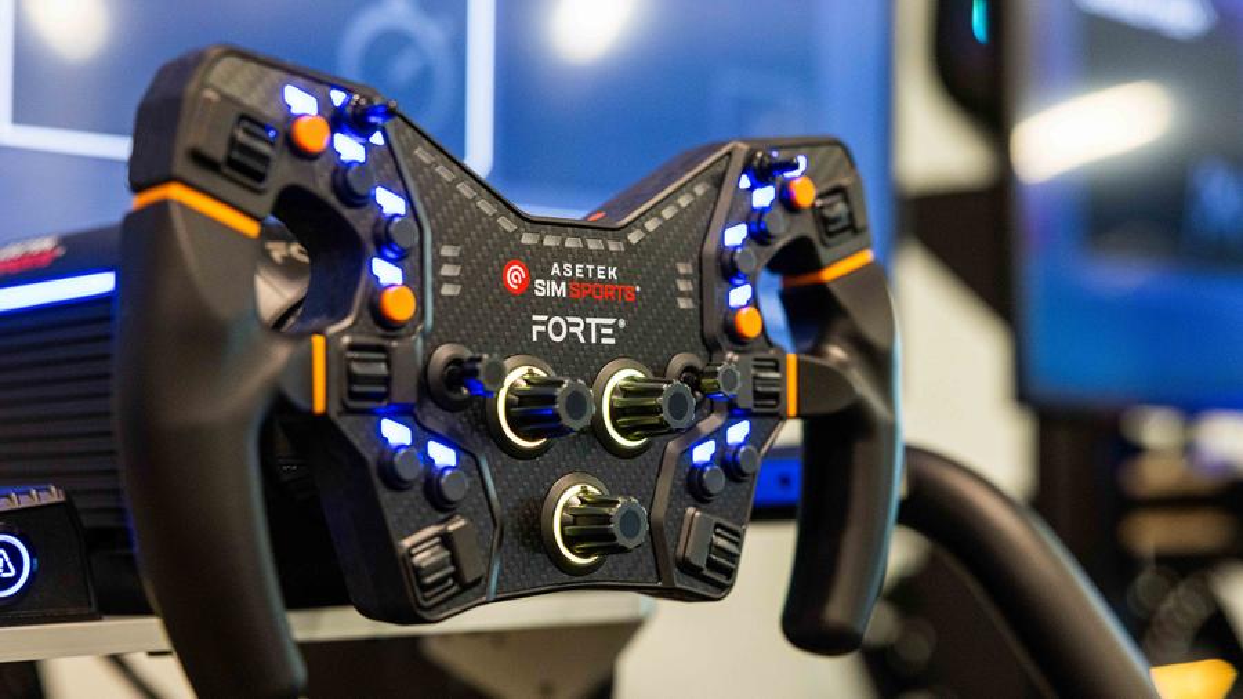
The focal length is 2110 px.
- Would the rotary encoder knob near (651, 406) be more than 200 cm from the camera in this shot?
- nope
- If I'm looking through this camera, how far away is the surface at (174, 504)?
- 60.6 cm
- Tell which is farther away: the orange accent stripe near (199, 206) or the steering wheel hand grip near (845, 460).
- the steering wheel hand grip
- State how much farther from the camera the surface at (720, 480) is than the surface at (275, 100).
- 9.7 cm
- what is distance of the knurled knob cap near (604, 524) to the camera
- 68.6 cm
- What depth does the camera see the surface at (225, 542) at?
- 61.0 cm
